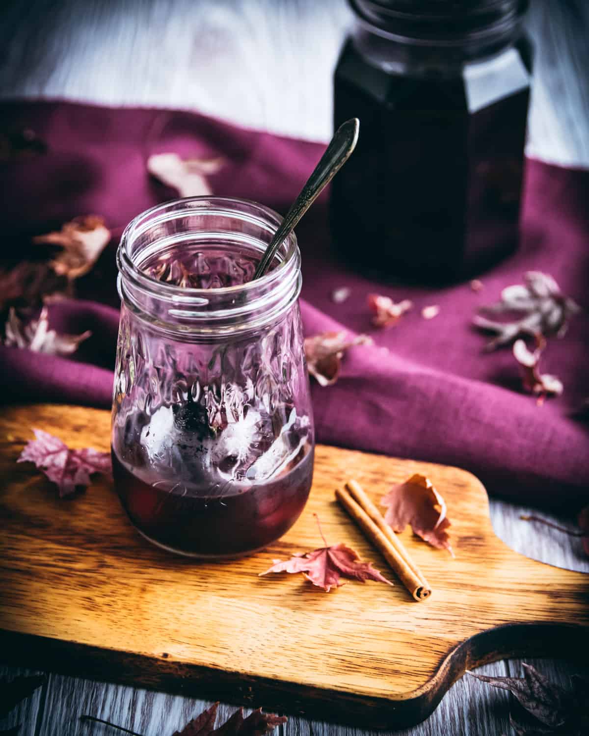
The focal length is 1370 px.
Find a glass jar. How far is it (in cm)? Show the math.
Pixel: (209, 380)
Endpoints: (203, 197), (218, 556)
Apparent size = sqrt((218 - 203)^2 + (556 - 197)^2) = 359 px
Actual size: about 14.3 cm
Depth = focal length * actual size / apparent size = 1370 * 14.3 / 359 = 54.6 cm
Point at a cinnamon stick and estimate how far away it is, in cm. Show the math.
Pixel: (383, 538)
Endpoints: (346, 484), (425, 597)
Apparent size = sqrt((425 - 346)^2 + (597 - 484)^2) = 138 px
Actual size: about 5.8 cm
Depth = focal length * actual size / apparent size = 1370 * 5.8 / 138 = 57.6 cm
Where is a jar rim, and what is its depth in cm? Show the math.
Pixel: (206, 300)
Endpoints: (118, 265), (299, 272)
Apparent size = sqrt((299 - 118)^2 + (272 - 265)^2) = 181 px
Actual size: about 6.9 cm
Depth = focal length * actual size / apparent size = 1370 * 6.9 / 181 = 52.2 cm
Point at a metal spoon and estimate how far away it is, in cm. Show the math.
Pixel: (313, 187)
Endpoints: (253, 279), (357, 118)
Apparent size = sqrt((357 - 253)^2 + (279 - 118)^2) = 192 px
Actual size: about 7.2 cm
Depth = focal length * actual size / apparent size = 1370 * 7.2 / 192 = 51.4 cm
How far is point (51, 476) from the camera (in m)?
0.60
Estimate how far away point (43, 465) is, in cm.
60.8
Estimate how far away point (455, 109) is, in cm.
68.3
